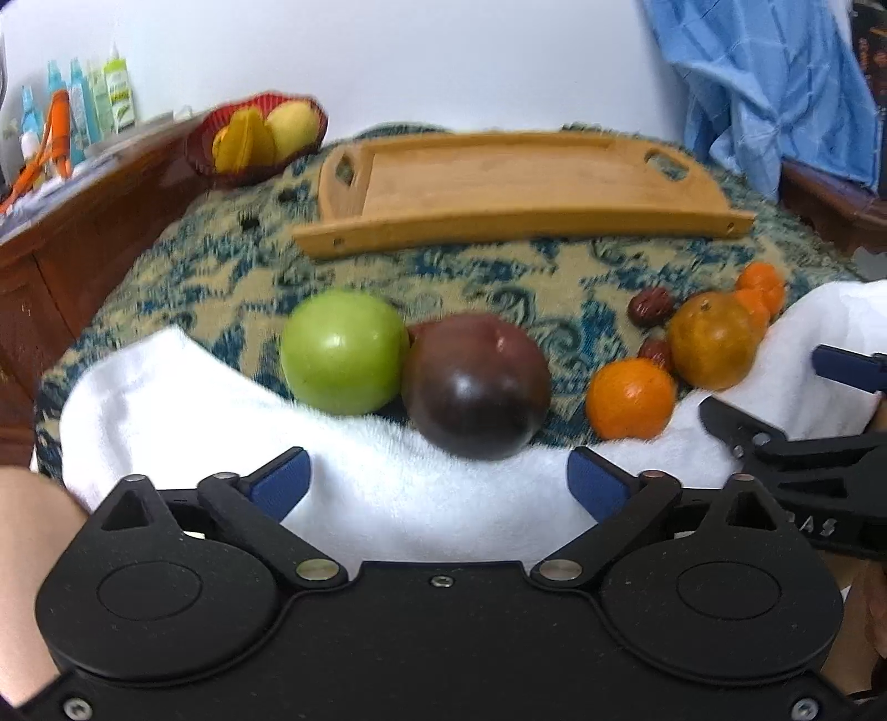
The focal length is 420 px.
Operator: How far from the camera would you say the white towel is?
Robot: 18.6 cm
Operator: Find the true width of the green apple.
Robot: 5.4 cm
Operator: How far does the camera sit from the patterned cloth?
Robot: 26.1 cm
Operator: How far is the white towel at pixel (183, 400) to the dark plum at pixel (475, 386)?
Robot: 15.2 cm
